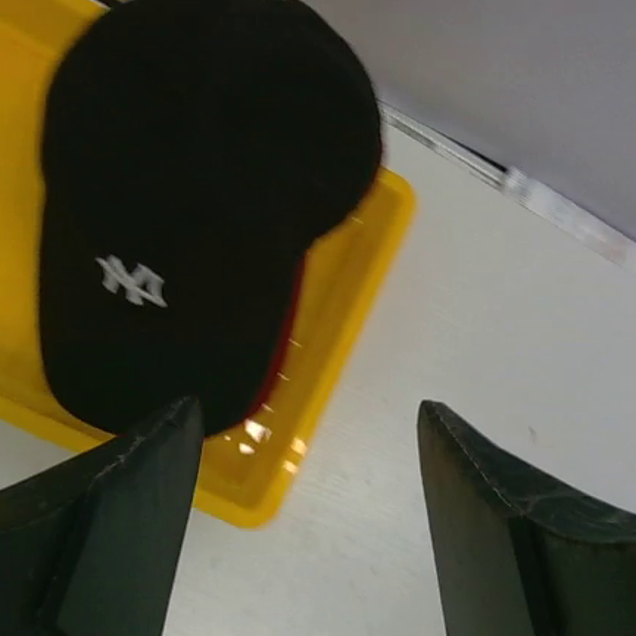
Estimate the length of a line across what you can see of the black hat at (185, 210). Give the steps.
Physical size: about 17.0 cm
Opposite edges: (44, 208), (348, 214)
Size in pixels = sqrt((348 - 44)^2 + (214 - 208)^2) = 304 px
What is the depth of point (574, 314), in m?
0.484
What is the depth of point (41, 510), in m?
0.078
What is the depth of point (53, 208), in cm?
31.1
